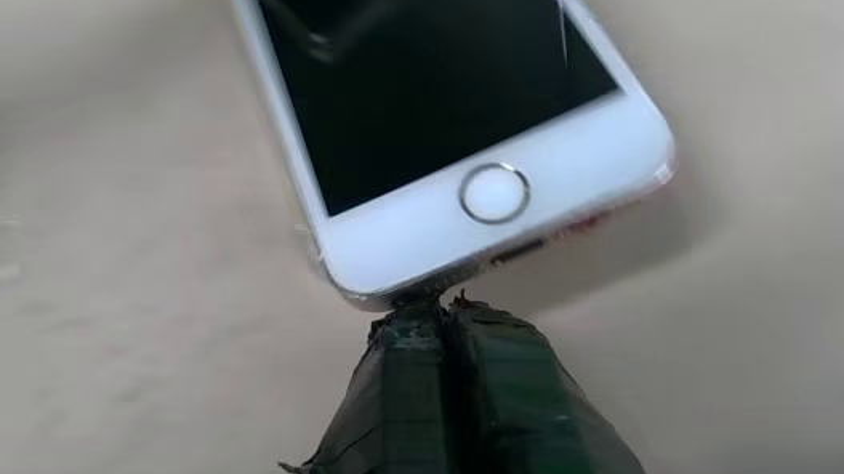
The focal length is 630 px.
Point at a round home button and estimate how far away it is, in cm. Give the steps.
Location: (492, 192)
Edges: (460, 193), (529, 193)
Size in the image = 529 - 460 = 69 px
Real size: about 1.1 cm
Depth = focal length * real size / size in the image = 630 * 1.1 / 69 = 10.0 cm
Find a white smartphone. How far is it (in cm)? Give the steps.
Location: (489, 152)
Edges: (273, 112), (583, 8)
Size in the image = sqrt((583 - 273)^2 + (112 - 8)^2) = 327 px
Real size: about 5.9 cm
Depth = focal length * real size / size in the image = 630 * 5.9 / 327 = 11.4 cm
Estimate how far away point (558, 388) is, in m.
0.07
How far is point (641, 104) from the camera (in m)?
0.10
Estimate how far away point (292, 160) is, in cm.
11.4
